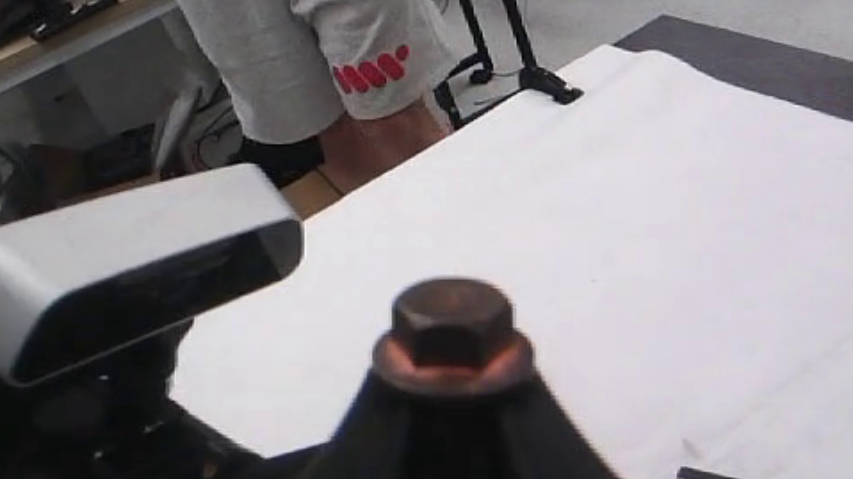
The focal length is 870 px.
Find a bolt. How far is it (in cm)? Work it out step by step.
Location: (451, 323)
Opposite edges: (394, 320), (514, 327)
Size in the image = √((514 - 394)² + (327 - 320)²) = 120 px
Real size ≈ 1.5 cm
Distance from the camera = focal length · real size / size in the image = 870 · 1.5 / 120 = 10.9 cm
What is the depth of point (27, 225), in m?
0.164
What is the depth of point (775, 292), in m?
0.481
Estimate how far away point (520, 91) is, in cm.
76.7
